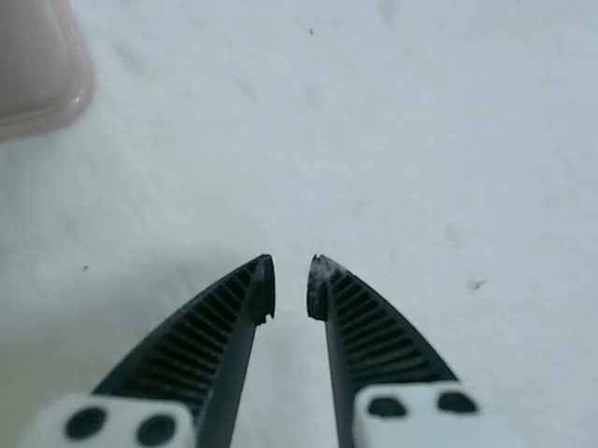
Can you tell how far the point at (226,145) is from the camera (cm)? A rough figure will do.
18 centimetres
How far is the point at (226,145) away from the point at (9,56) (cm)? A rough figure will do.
8 centimetres
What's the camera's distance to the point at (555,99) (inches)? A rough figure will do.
9 inches
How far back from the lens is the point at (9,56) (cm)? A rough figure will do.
14 centimetres
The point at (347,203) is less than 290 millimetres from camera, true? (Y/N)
Y
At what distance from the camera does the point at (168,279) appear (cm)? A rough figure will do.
16 centimetres
